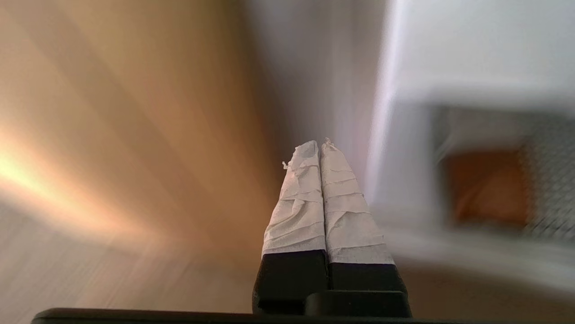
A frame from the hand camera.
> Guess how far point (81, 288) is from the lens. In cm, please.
89.6 cm
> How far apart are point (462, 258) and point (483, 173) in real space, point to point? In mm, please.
215 mm
